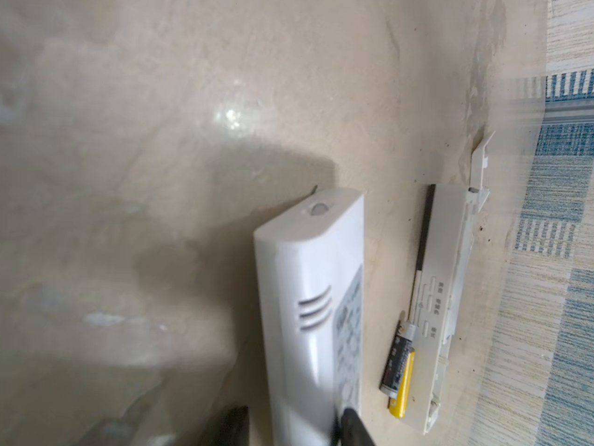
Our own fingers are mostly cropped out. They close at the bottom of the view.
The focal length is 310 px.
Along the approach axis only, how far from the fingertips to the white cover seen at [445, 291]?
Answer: 3.7 in
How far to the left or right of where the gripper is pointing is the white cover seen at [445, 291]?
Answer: right 3.7 in
